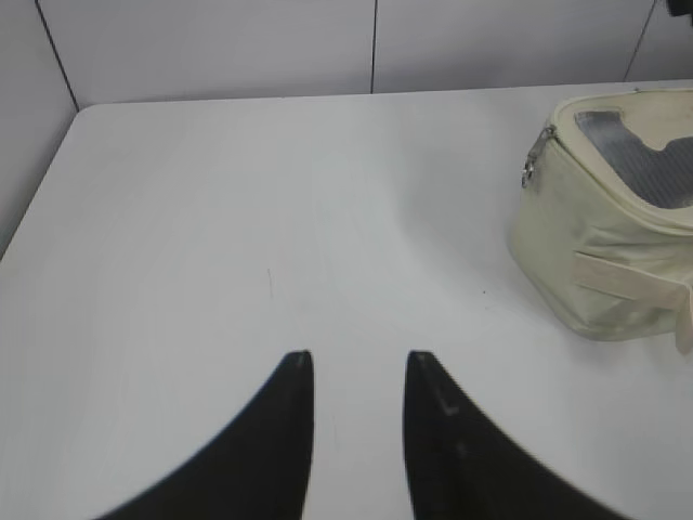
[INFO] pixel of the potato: Not in this picture.
[INFO] dist point (332, 434) to the bag seen at (600, 237): 9 inches.
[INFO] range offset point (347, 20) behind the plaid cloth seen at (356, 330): Can't see any plaid cloth.
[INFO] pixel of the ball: No ball in view.
